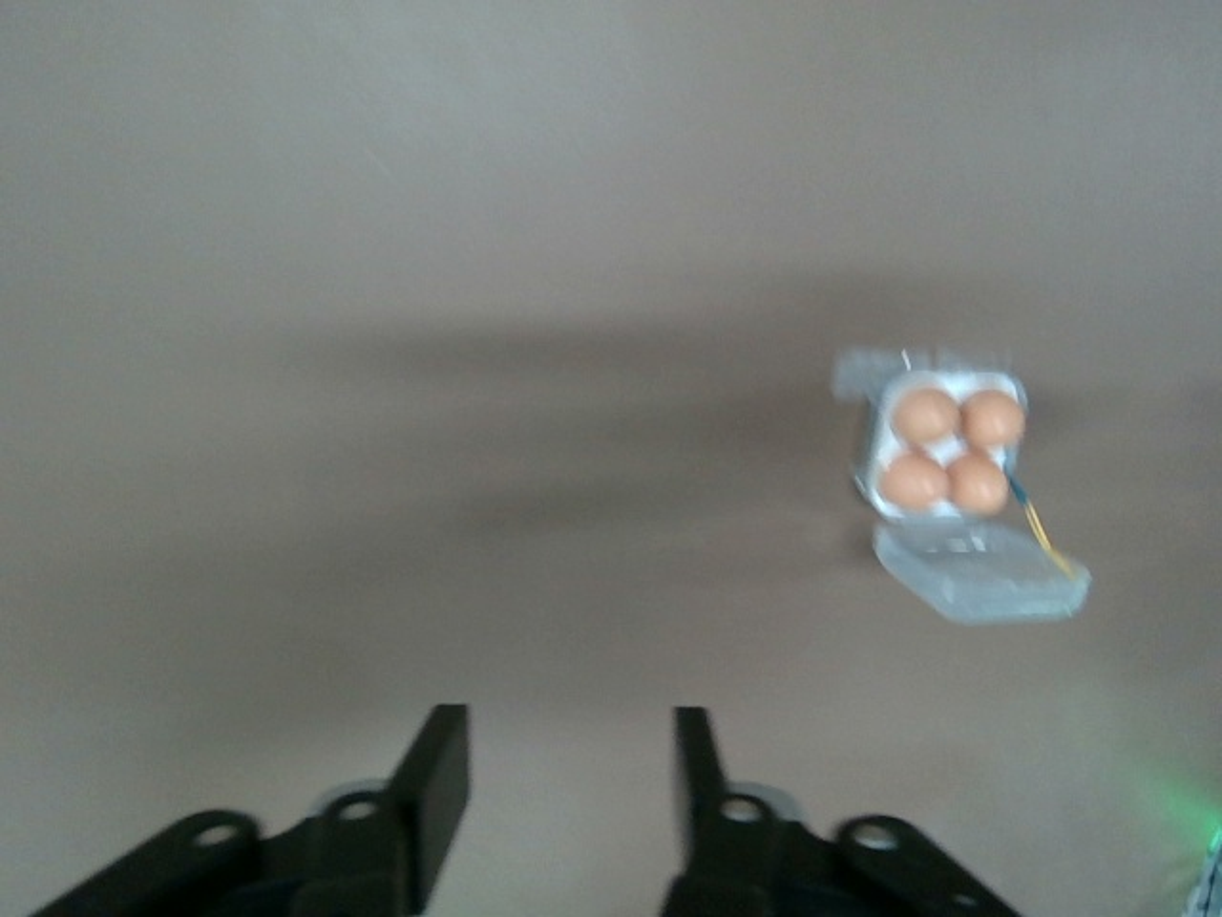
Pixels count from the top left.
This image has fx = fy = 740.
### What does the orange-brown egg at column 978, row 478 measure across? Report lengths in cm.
3.8 centimeters.

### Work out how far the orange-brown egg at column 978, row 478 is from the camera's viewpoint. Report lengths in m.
0.490 meters.

